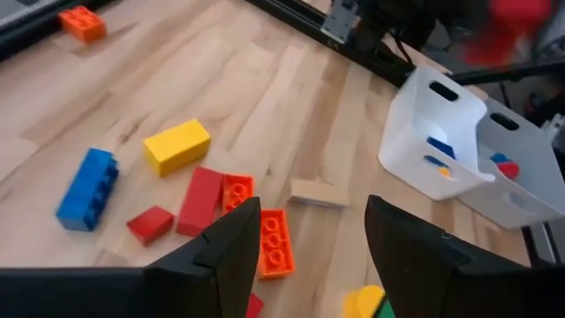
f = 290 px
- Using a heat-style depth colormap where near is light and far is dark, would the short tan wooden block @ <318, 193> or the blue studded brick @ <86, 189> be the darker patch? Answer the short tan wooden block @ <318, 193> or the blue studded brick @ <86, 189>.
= the short tan wooden block
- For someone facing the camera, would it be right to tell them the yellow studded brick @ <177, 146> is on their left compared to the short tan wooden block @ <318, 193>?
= no
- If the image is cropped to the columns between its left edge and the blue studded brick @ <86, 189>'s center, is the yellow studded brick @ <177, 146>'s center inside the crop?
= no
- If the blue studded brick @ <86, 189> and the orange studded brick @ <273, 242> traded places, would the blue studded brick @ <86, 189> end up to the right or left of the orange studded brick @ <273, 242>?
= right
